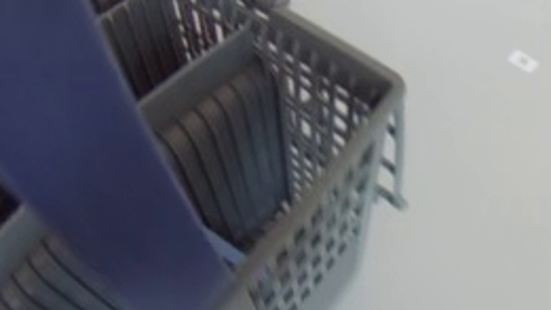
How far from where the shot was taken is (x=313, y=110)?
143mm

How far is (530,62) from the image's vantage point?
284 mm

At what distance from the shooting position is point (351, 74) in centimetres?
13.0

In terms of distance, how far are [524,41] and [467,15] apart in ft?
0.147

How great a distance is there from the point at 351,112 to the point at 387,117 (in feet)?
0.069

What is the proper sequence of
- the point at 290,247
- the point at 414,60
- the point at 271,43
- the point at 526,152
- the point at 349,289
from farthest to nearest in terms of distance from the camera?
the point at 414,60
the point at 526,152
the point at 349,289
the point at 271,43
the point at 290,247

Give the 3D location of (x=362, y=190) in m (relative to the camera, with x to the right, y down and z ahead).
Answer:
(0.024, 0.010, 0.133)

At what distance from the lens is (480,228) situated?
8.57 inches

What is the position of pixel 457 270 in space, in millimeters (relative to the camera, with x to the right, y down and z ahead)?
(83, 54, 206)

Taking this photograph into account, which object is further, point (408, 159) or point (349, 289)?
point (408, 159)

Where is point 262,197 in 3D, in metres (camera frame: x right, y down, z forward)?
(-0.005, 0.015, 0.173)

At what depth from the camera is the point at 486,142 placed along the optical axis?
24.8 centimetres

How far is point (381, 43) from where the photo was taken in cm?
30.1

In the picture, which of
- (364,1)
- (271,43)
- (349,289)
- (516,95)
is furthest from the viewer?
(364,1)

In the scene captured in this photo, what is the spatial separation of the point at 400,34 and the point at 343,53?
0.639 ft

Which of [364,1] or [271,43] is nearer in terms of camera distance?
[271,43]

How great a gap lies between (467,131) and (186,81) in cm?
17.6

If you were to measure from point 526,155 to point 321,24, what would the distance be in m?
0.158

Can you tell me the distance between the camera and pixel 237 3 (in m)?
0.152

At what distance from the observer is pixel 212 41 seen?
6.53 inches

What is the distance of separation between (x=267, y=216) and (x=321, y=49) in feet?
0.235

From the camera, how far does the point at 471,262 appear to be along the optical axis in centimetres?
20.8

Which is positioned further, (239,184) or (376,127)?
(239,184)
